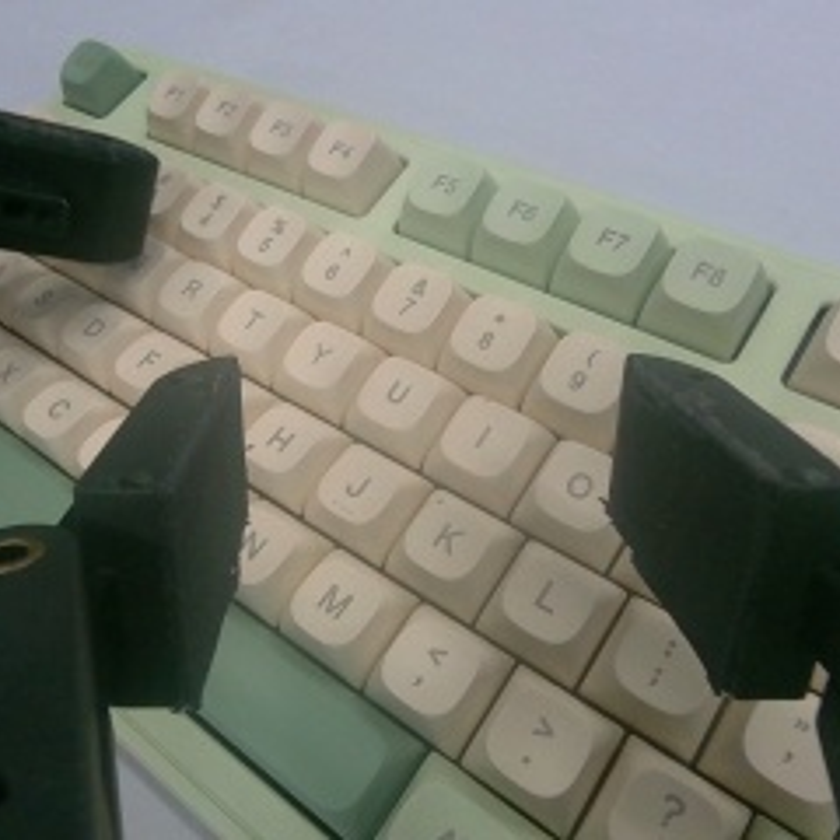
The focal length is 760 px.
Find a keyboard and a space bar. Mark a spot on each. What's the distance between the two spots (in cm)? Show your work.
Keyboard: at (456, 694), depth ≈ 11.4 cm
Space bar: at (334, 750), depth ≈ 11.6 cm
Gap in the image plane ≈ 2.1 cm
Depth gap = 11.6 - 11.4 = 0.2 cm
Distance = √(gap in the image plane² + depth gap²) = √(2.1² + 0.2²) = 2.1 cm
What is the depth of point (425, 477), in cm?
13.9
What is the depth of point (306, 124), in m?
0.178
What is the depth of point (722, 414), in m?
0.080
